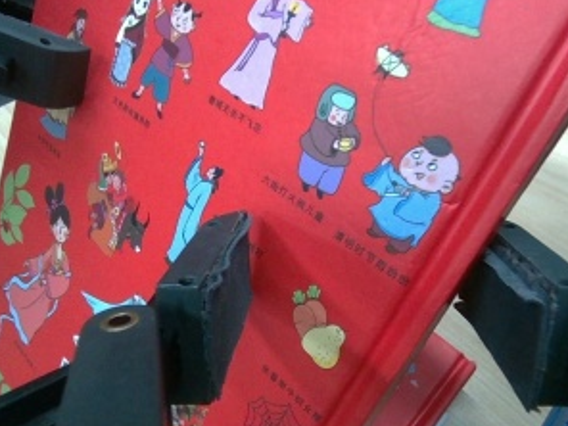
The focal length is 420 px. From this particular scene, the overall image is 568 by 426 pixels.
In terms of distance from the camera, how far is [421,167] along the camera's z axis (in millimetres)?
73

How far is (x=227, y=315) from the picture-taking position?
76mm

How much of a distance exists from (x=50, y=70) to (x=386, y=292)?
0.383 feet

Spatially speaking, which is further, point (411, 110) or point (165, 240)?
point (165, 240)

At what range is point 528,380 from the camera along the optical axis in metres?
0.065

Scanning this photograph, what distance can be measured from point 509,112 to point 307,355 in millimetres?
60

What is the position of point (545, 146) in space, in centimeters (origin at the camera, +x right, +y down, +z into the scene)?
(4.3, -1.1, 6.4)

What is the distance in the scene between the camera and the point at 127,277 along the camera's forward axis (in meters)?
0.127

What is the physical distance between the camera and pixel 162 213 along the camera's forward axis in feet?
0.372

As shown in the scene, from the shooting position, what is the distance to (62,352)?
6.36 inches

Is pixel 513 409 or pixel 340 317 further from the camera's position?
pixel 513 409

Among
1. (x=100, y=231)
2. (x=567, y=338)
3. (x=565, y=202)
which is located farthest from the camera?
(x=565, y=202)

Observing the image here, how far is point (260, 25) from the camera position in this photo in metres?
0.090

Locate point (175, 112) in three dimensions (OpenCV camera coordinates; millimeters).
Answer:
(-27, -25, 106)

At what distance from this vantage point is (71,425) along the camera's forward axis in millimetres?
47

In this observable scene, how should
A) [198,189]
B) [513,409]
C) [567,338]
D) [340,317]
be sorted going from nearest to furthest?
[567,338] → [340,317] → [198,189] → [513,409]

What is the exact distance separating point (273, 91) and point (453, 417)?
0.190 metres

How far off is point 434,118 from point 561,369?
4.6 cm

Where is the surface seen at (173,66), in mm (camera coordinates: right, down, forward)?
(-27, -36, 106)

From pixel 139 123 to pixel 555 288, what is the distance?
113 mm

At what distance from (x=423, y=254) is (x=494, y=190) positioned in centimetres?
1.6

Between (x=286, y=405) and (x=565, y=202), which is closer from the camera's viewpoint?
(x=286, y=405)

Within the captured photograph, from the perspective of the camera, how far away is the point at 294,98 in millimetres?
87
